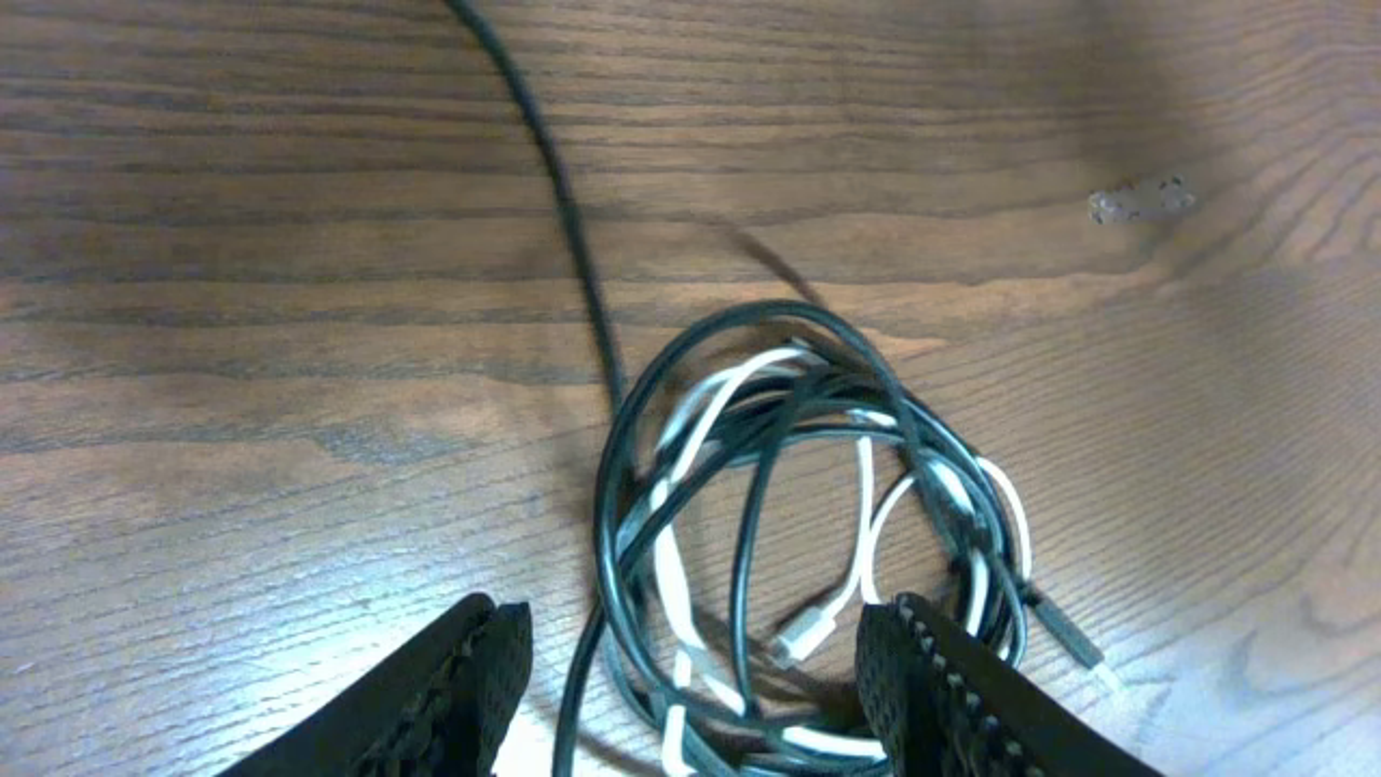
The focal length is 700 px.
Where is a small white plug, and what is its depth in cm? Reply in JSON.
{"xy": [808, 629], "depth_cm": 23.3}
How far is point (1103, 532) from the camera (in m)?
0.307
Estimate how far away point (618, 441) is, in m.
0.198
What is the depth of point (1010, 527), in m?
0.271
